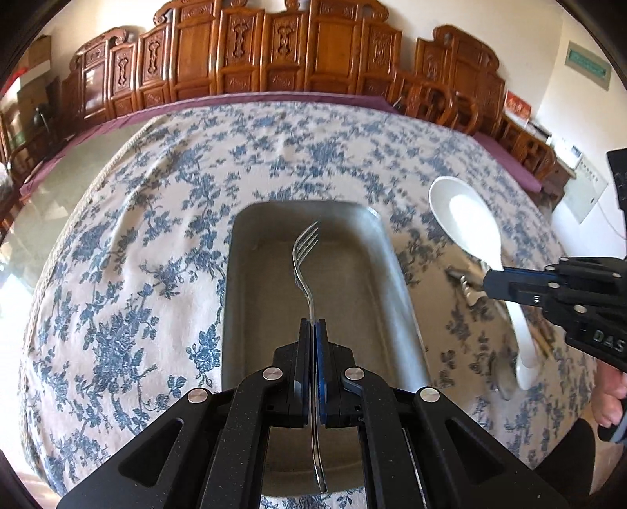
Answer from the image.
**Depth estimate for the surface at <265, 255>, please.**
224 millimeters

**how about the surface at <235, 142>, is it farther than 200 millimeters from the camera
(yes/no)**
Yes

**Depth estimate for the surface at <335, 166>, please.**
337 millimeters

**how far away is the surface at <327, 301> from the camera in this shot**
206 millimeters

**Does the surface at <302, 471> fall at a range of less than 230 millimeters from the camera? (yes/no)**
Yes

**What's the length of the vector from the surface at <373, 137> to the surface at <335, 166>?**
166 millimeters

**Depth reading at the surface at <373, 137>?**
426 millimeters

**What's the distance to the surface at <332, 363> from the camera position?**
90 millimeters

